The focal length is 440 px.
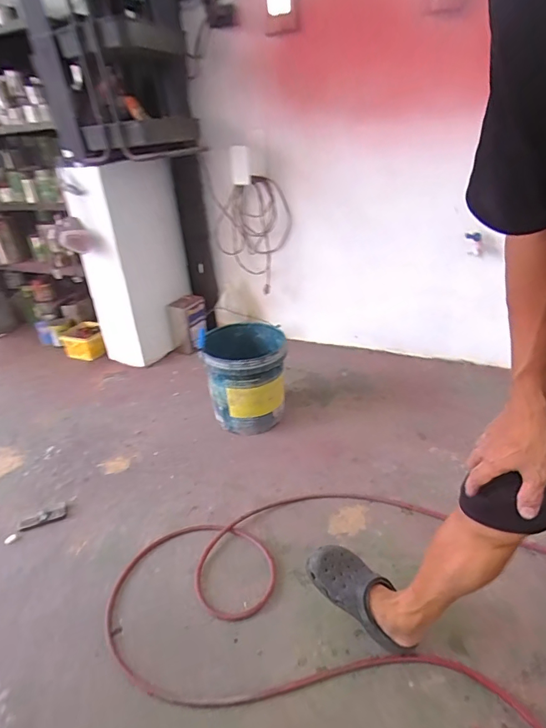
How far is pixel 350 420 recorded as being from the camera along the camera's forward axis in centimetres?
165.0

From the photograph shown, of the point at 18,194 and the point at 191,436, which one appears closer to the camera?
the point at 191,436

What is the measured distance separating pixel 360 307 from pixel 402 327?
270 millimetres

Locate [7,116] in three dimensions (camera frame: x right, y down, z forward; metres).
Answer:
(-1.354, -1.264, 2.224)

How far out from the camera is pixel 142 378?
6.705 ft

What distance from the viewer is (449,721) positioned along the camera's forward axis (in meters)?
0.811

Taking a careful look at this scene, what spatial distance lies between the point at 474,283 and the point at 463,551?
4.308ft

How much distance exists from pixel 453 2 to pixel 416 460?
5.079ft

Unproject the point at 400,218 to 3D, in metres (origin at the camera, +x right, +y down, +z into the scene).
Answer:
(0.566, -0.642, 1.931)

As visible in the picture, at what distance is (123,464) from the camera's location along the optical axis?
151.0 centimetres

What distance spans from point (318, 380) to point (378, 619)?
1.097 m

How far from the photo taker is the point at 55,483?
1.423m

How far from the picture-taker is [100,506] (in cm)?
132.7

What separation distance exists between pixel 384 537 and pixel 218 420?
71.6 centimetres

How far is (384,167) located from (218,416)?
1260 millimetres

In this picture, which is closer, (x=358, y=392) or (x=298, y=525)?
(x=298, y=525)

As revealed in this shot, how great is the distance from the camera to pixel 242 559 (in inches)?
44.75

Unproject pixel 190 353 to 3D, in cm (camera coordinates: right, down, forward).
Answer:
(-41.4, -5.4, 219.3)

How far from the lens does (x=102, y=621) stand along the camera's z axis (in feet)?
3.296

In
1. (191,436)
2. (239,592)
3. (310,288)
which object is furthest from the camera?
(310,288)

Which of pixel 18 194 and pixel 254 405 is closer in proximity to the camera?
pixel 254 405

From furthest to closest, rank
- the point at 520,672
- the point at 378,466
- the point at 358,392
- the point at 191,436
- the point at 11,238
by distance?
the point at 11,238 → the point at 358,392 → the point at 191,436 → the point at 378,466 → the point at 520,672

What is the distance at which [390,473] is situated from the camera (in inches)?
54.75
